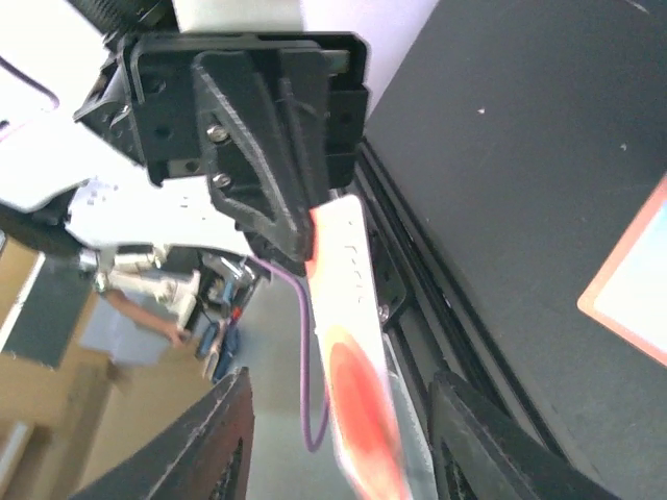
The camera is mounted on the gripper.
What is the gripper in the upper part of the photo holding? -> A thin white and orange-red object
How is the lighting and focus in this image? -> The image is somewhat blurry, and the upper left is very bright and washed out.
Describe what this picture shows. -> A black robot gripper on a white arm holds a thin white and orange-red object beside a dark surface, with the tips of another gripper's black fingers at the bottom edge and a blurry room in the background.
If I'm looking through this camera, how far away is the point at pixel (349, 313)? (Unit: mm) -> 107
